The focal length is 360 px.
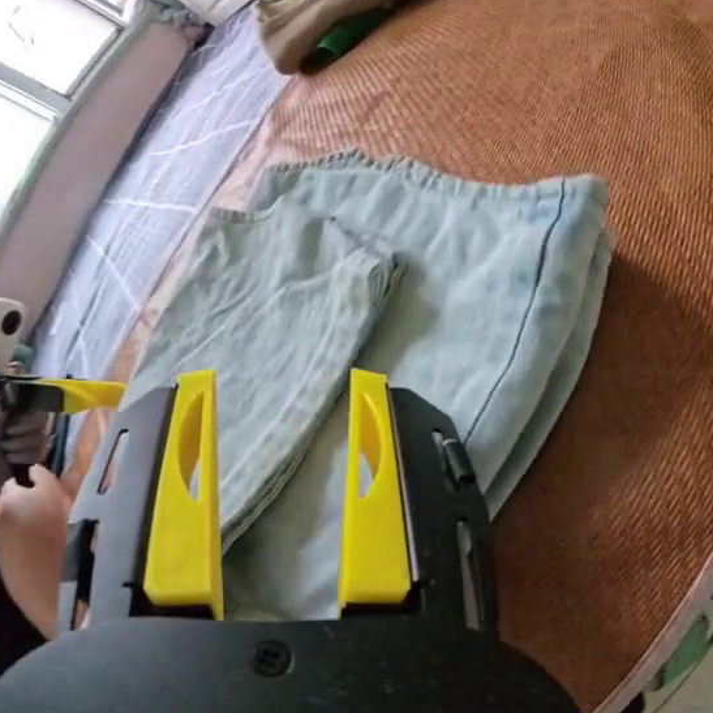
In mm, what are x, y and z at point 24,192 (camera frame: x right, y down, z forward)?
(-1368, -741, 1043)

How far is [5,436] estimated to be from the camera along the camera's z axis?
0.25 meters

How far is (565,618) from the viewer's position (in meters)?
0.10

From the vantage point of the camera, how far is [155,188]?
70.0cm

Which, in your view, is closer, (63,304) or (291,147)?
(291,147)

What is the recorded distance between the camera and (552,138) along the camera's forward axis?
7.19 inches

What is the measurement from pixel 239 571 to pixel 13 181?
6.947ft

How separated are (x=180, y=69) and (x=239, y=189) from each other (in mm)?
1569

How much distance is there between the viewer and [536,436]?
0.437 feet

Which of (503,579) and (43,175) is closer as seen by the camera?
(503,579)

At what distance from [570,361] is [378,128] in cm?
25.4

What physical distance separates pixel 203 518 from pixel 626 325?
0.547 ft

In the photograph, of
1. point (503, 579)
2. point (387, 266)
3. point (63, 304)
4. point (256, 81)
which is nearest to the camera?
point (503, 579)

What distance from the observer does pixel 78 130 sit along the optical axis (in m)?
1.12

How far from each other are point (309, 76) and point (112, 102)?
1460mm

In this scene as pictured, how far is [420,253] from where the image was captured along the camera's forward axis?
0.19 metres

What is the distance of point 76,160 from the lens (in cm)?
115.8

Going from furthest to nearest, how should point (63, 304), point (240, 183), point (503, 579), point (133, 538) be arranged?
point (63, 304) > point (240, 183) > point (503, 579) > point (133, 538)

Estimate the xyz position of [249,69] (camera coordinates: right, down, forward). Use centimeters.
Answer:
(-20.6, -63.0, 63.7)

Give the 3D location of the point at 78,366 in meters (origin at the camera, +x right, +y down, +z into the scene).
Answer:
(-0.539, 0.013, 0.579)

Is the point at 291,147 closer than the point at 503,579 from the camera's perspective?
No

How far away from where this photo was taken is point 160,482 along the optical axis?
0.07 meters

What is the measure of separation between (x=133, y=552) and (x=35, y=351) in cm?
174.3
